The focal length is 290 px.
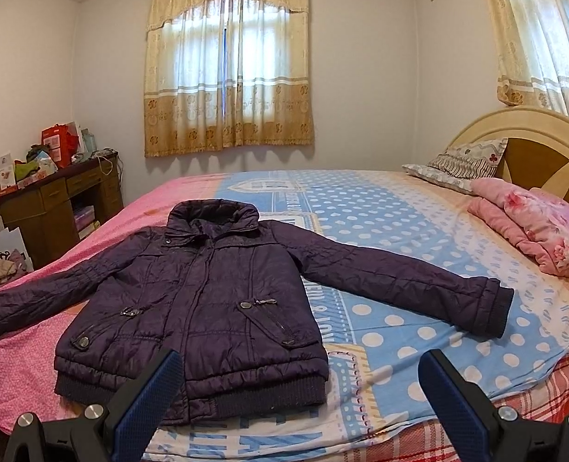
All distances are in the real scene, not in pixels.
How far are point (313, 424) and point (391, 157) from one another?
99.63 inches

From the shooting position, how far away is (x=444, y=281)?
399 mm

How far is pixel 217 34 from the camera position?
6.491 feet

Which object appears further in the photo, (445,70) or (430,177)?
(445,70)

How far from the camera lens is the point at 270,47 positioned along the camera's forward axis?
205.1 cm

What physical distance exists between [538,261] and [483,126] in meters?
1.23

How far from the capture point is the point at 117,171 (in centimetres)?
227.7

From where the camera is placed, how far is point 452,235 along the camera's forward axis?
28.29 inches

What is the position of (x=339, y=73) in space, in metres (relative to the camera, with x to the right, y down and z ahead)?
(0.449, -1.374, 2.176)

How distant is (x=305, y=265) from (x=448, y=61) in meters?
2.15

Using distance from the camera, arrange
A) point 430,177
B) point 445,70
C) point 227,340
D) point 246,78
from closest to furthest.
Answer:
point 227,340 < point 430,177 < point 445,70 < point 246,78

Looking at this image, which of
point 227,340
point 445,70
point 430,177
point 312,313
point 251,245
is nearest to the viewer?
point 227,340

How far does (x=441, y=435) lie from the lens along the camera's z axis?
219mm

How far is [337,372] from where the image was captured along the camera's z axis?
1.042 feet

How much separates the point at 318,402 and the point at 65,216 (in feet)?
6.68

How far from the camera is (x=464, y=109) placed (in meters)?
1.58

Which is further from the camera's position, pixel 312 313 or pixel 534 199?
pixel 534 199

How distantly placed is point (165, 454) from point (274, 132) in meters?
2.31

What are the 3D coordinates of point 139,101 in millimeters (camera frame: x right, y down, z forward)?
(-1290, -1200, 2153)

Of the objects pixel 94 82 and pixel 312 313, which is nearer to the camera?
pixel 312 313

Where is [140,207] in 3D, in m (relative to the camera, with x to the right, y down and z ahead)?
(-0.574, -0.107, 1.048)

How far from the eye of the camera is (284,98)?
2.20 m

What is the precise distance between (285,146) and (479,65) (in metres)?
1.68
